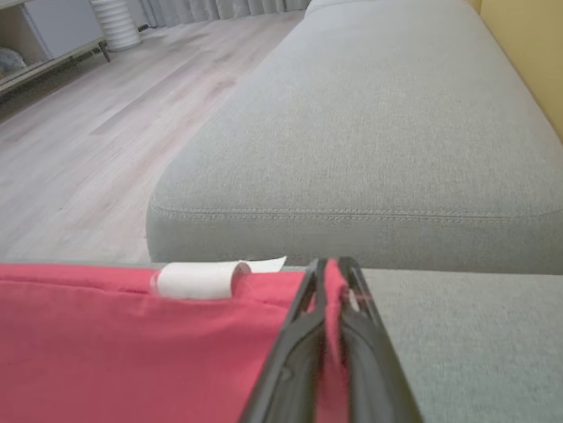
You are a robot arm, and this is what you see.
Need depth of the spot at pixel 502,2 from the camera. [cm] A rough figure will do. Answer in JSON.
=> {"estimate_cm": 80}
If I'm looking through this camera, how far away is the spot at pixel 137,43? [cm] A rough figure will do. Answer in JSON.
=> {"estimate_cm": 306}
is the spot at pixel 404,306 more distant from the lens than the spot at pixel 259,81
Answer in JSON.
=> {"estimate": false}
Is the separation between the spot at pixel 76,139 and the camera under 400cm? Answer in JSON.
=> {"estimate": true}
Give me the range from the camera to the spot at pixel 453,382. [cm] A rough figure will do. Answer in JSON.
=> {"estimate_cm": 17}
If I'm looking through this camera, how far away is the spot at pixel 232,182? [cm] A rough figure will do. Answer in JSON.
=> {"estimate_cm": 44}
